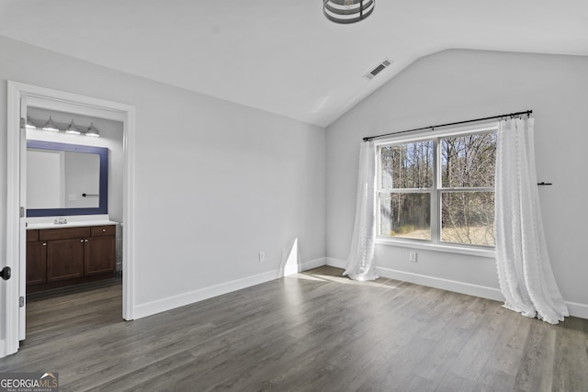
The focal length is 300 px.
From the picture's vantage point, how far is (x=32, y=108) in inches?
159

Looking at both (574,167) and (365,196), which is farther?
(365,196)

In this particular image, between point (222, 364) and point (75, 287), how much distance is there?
3.10 m

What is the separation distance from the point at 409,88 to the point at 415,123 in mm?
522

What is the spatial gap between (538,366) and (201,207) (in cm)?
343

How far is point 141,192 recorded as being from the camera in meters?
3.08

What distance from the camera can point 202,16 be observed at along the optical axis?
261 centimetres

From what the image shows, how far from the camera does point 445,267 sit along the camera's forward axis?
3984mm

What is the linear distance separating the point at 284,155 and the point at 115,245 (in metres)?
2.90

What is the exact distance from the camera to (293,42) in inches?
126

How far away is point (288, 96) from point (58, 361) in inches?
145

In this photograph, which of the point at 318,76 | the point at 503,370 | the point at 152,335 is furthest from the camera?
the point at 318,76

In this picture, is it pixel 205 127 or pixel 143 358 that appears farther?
pixel 205 127

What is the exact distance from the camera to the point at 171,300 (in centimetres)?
332

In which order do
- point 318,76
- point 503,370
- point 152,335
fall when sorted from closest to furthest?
point 503,370 → point 152,335 → point 318,76

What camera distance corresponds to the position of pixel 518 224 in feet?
10.7

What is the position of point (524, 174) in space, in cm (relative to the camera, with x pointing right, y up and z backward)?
(251, 23, -325)

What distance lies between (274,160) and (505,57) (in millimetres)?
3139

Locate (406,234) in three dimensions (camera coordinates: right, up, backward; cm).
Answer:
(168, -58, -445)

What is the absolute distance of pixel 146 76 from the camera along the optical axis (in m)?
3.10

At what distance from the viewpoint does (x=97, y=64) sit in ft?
9.21

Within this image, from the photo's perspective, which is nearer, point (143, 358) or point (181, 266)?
point (143, 358)

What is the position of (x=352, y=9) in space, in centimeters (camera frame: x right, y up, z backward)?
(43, 138, -220)
